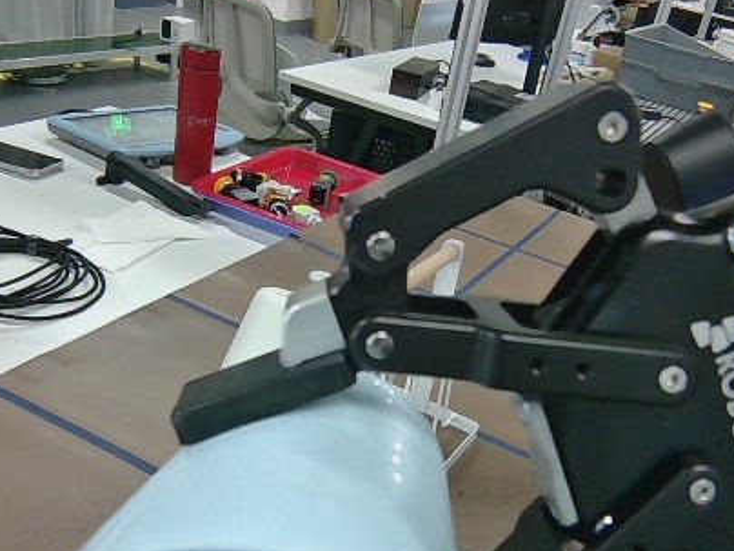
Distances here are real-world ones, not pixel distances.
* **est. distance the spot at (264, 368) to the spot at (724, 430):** 95 millimeters
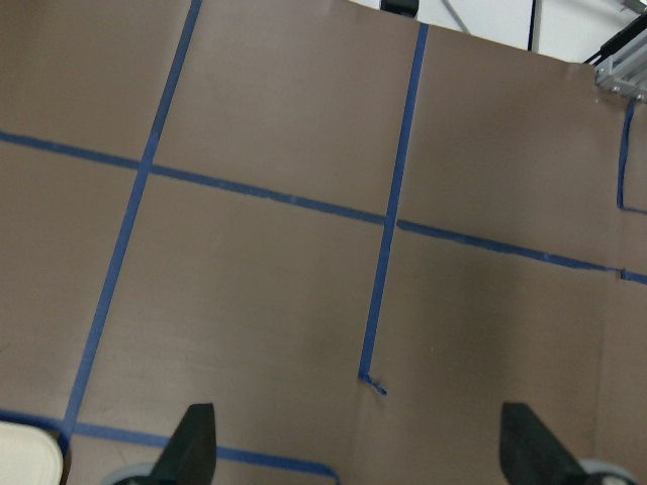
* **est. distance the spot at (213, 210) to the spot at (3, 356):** 214 millimeters
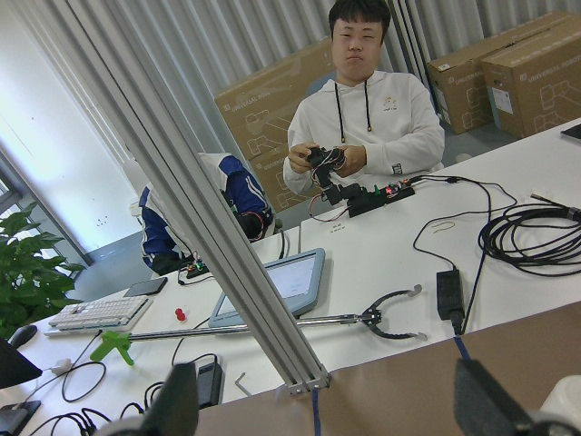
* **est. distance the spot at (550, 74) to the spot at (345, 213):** 1932 millimeters
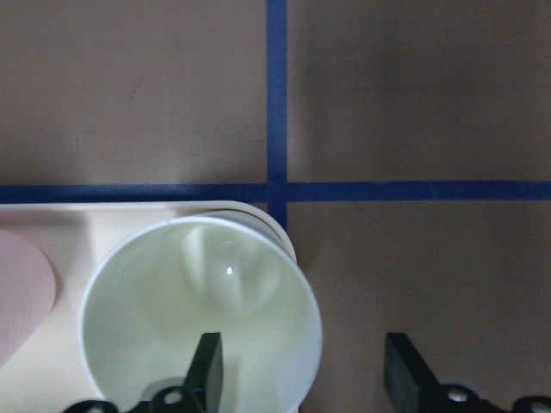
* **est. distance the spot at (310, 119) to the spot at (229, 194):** 56 millimeters
